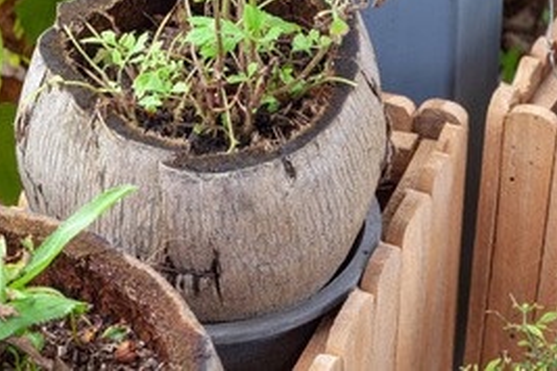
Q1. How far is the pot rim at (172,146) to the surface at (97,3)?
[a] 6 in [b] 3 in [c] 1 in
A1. [a]

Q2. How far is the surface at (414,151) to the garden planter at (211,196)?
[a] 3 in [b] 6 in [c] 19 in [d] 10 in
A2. [d]

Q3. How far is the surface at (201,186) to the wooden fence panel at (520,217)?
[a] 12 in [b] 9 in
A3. [a]

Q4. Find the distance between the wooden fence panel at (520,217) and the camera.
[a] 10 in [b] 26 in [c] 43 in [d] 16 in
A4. [c]

